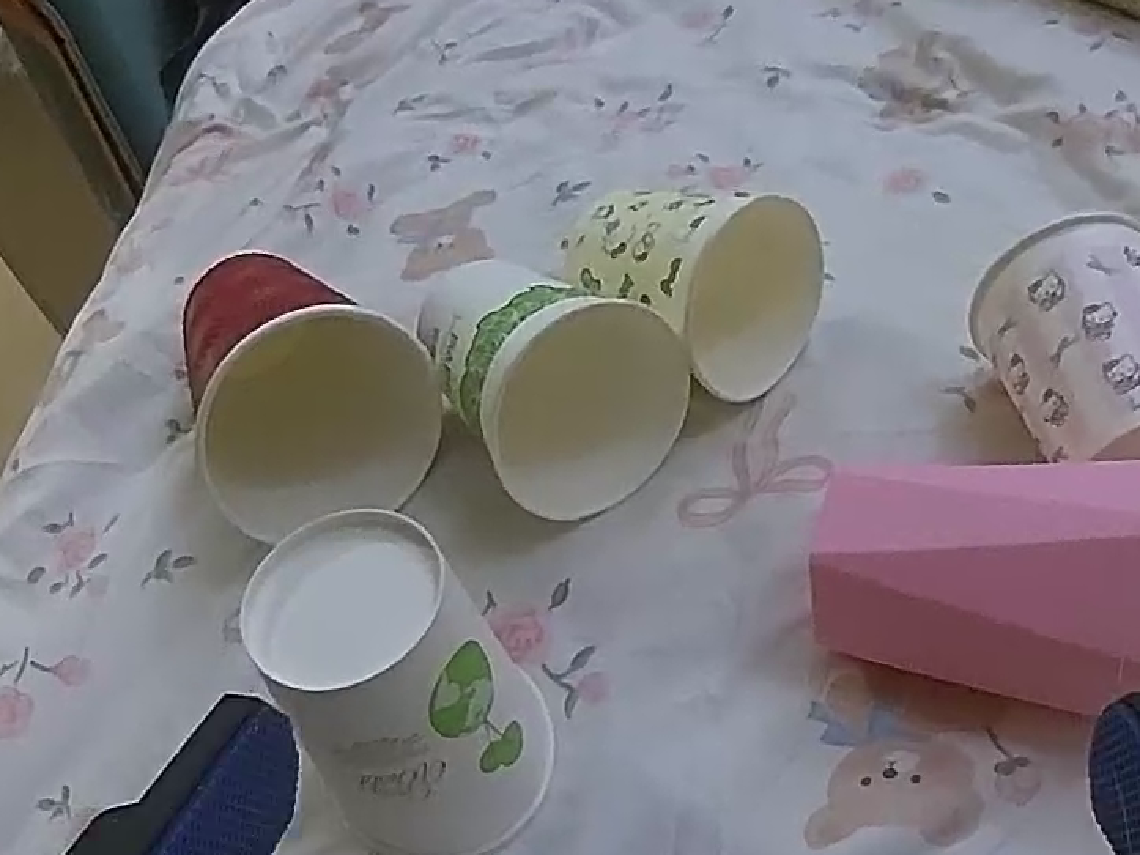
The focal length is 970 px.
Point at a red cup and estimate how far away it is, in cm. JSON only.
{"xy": [236, 293], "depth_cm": 32.4}
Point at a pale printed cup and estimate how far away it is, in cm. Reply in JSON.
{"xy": [1076, 328], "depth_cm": 26.0}
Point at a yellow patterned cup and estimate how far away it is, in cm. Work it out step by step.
Position in the image: (734, 271)
Edges: (621, 192), (805, 337)
Apparent size = sqrt((805 - 621)^2 + (337 - 192)^2) = 234 px
Physical size ≈ 8.3 cm
Distance = focal length * physical size / apparent size = 970 * 8.3 / 234 = 34.4 cm
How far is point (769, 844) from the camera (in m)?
0.228
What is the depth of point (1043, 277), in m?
0.272
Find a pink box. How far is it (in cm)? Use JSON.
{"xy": [1032, 584], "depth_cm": 21.6}
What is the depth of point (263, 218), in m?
0.466
